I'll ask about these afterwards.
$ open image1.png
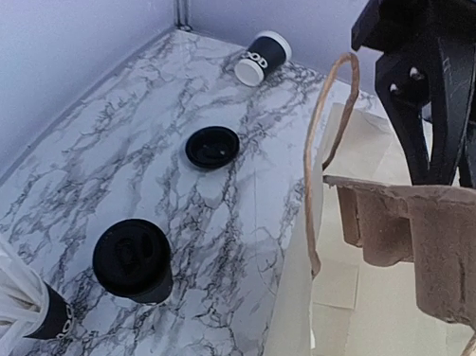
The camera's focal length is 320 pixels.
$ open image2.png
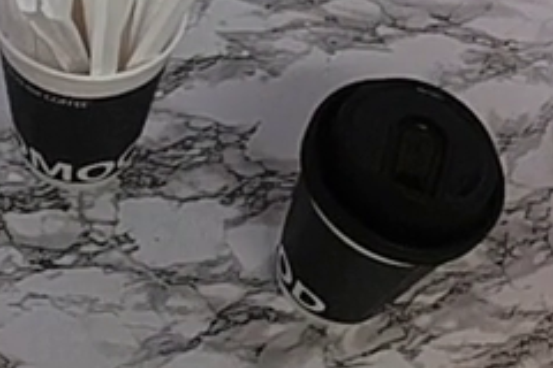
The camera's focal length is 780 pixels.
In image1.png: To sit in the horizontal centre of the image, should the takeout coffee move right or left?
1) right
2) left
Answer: 1
